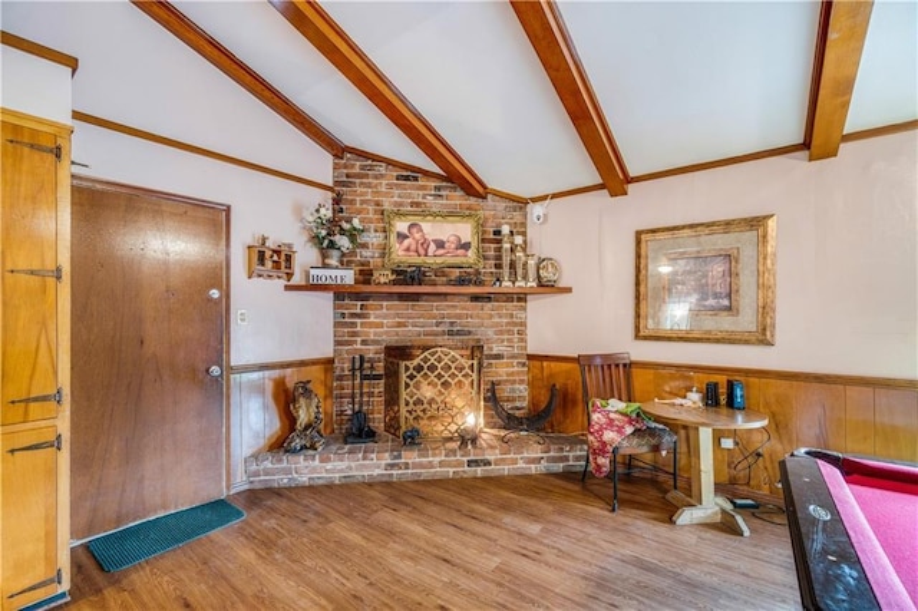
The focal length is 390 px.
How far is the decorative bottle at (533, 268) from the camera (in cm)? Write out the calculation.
Edge pixels: (532, 253), (532, 287)
True span ~ 32.5 cm
Span in pixels = 287 - 253 = 34 px
Depth = focal length * true span / span in pixels = 390 * 32.5 / 34 = 372.8 cm
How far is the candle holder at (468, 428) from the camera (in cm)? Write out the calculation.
Edge pixels: (467, 414), (470, 447)
True span ~ 28.6 cm
Span in pixels = sqrt((470 - 467)**2 + (447 - 414)**2) = 33 px
Depth = focal length * true span / span in pixels = 390 * 28.6 / 33 = 338.0 cm
